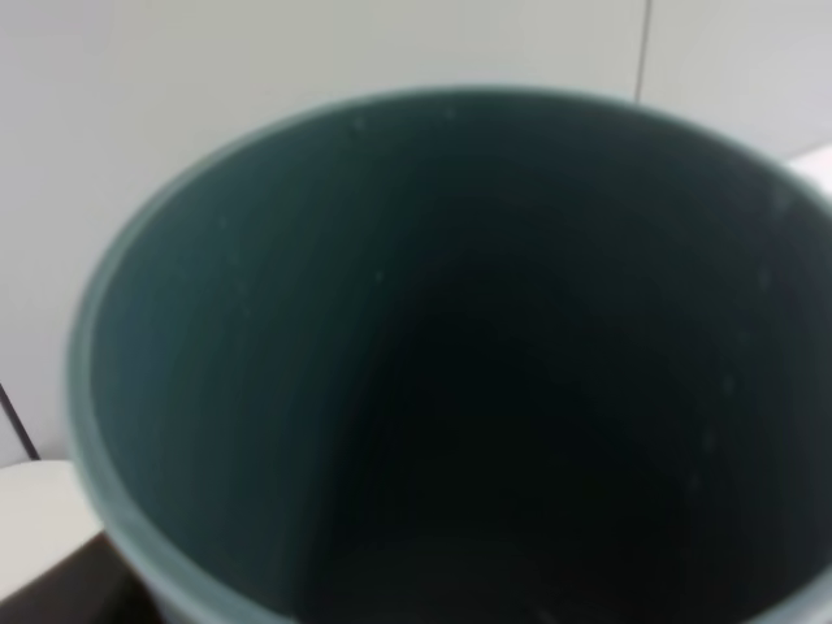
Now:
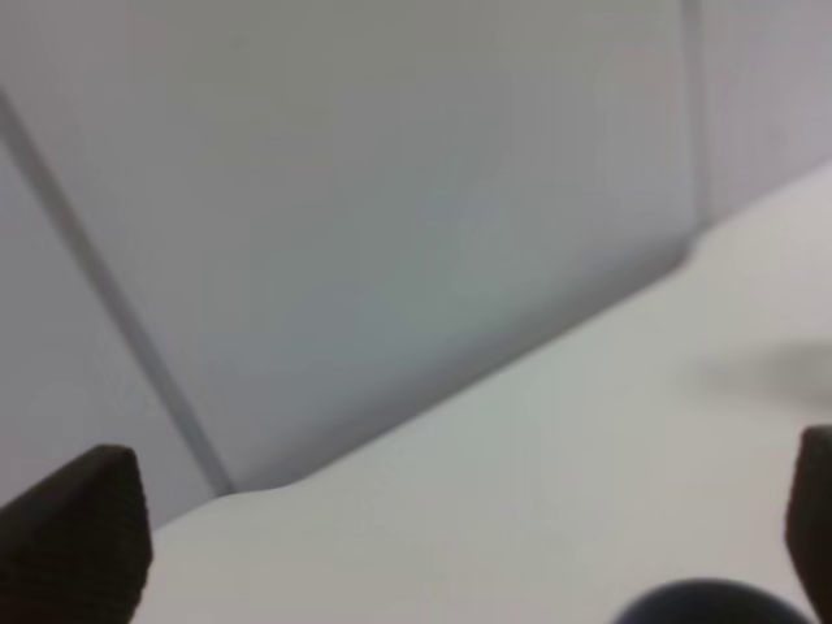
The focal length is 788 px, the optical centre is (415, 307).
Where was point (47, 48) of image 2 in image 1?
out of view
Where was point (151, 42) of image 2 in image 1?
out of view
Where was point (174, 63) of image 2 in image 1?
out of view
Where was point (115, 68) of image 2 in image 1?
out of view
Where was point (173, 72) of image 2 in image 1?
out of view
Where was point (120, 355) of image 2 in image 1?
out of view
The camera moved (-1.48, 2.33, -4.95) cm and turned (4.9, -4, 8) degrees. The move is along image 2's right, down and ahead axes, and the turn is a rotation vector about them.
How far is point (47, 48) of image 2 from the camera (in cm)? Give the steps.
Same point in image 1: out of view, so can't triangulate
Estimated depth ≈ 35.4 cm
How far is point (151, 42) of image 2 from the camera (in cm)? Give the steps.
Same point in image 1: out of view, so can't triangulate
Estimated depth ≈ 37.4 cm
